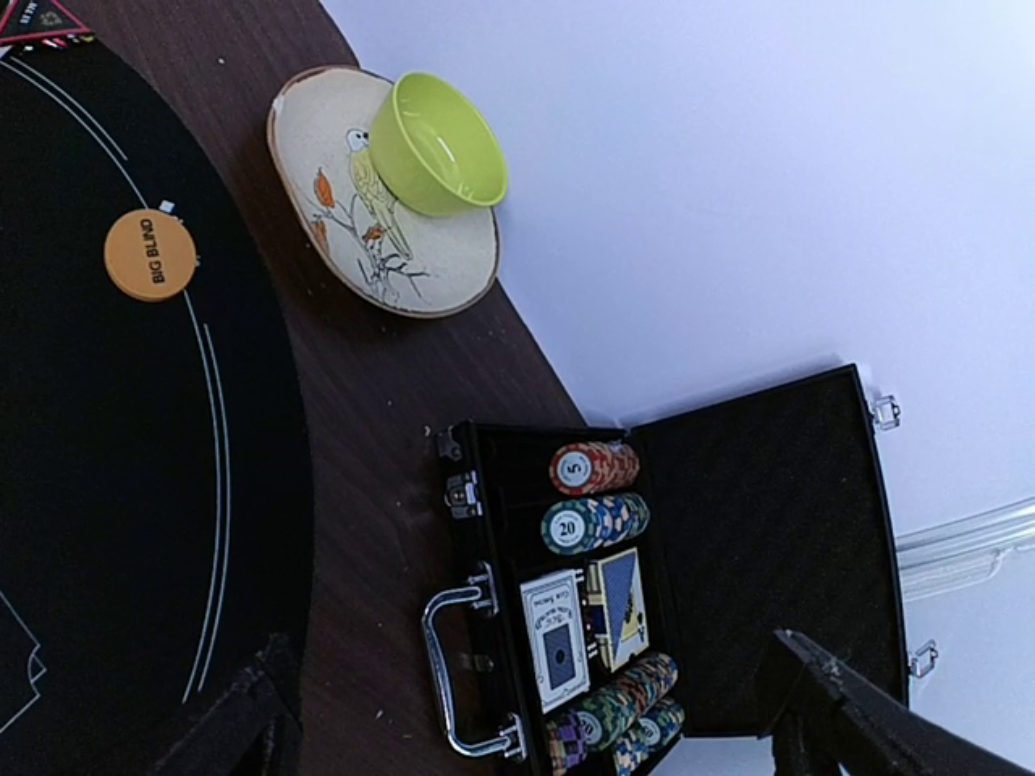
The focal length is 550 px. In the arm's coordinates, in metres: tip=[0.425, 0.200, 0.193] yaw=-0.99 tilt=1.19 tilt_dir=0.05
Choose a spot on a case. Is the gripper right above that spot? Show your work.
Case: at (767, 537)
Spot straight below the gripper: (210, 646)
Offset right in the picture ≈ 0.368 m
Offset up in the picture ≈ 0.094 m
Picture right, in the arm's axes = (cos(yaw), sin(yaw)) = (cos(-0.99), sin(-0.99)) = (0.549, -0.836)
Picture up, in the arm's axes = (-sin(yaw), cos(yaw)) = (0.836, 0.549)
Move = offset right × picture right + offset up × picture up = 0.368 × (0.549, -0.836) + 0.094 × (0.836, 0.549) = (0.281, -0.256) m
Target = tip + move = (0.425, 0.200) + (0.281, -0.256) = (0.706, -0.056) m
Distance to move = √(0.281² + (-0.256)²) = 0.380 m
Lined up (within 0.02 m)? 0.380 ≥ 0.02, so no
